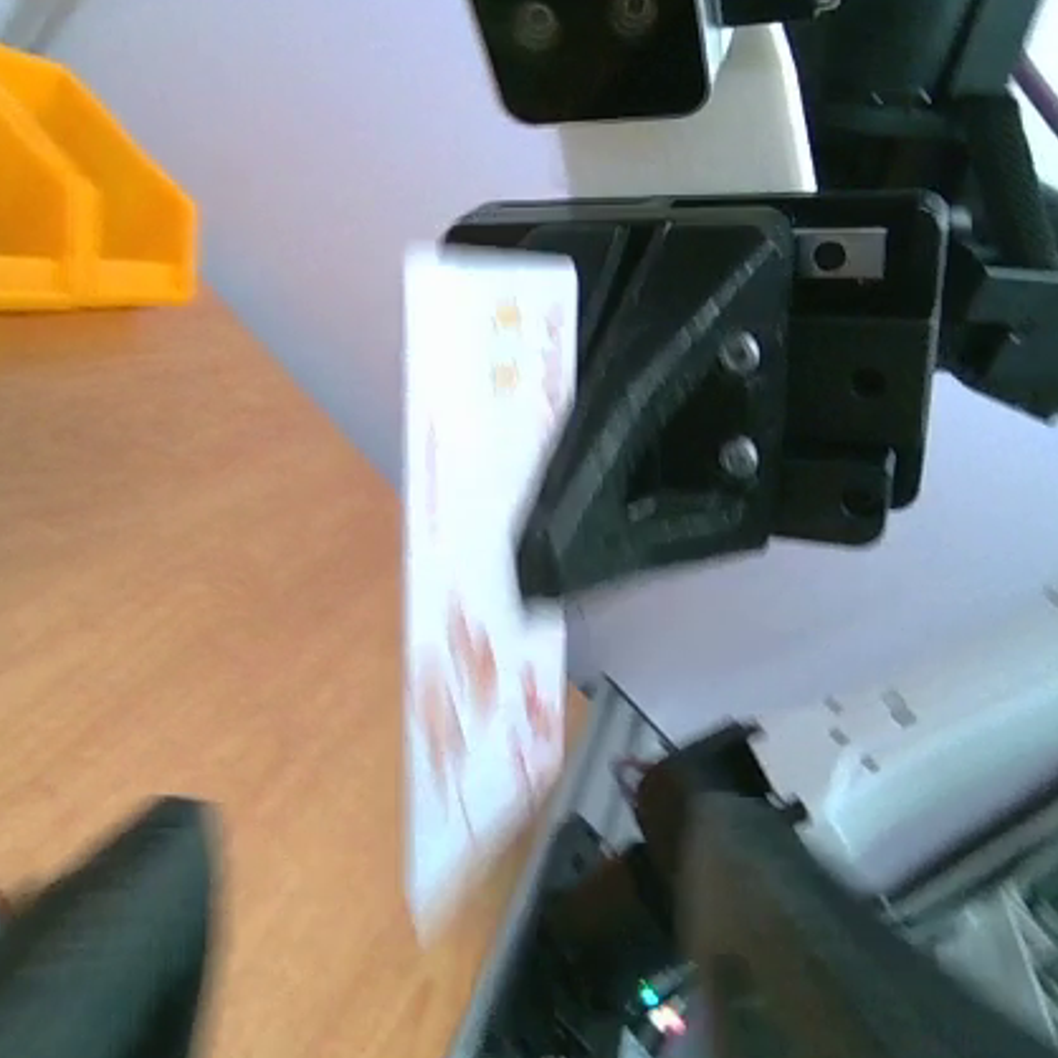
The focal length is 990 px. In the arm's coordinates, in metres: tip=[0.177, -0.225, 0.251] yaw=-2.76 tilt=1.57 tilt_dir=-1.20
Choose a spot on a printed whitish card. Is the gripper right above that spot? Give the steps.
Printed whitish card: pixel (492, 317)
Spot straight below the gripper: below the picture
Gap right in the picture ~ -0.020 m
Gap up in the picture ~ 0.062 m
Picture right, in the arm's axes = (cos(yaw), sin(yaw)) = (cos(-2.76), sin(-2.76)) = (-0.928, -0.372)
Picture up, in the arm's axes = (-sin(yaw), cos(yaw)) = (0.372, -0.928)
Move = gap right * picture right + gap up * picture up = -0.020 * (-0.928, -0.372) + 0.062 * (0.372, -0.928) = (0.042, -0.050) m
Target = tip + move = (0.177, -0.225) + (0.042, -0.050) = (0.219, -0.275) m
Distance to move = sqrt(0.042**2 + (-0.050)**2) = 0.065 m
Lined up (within 0.02 m)? 0.065 >= 0.02, so no
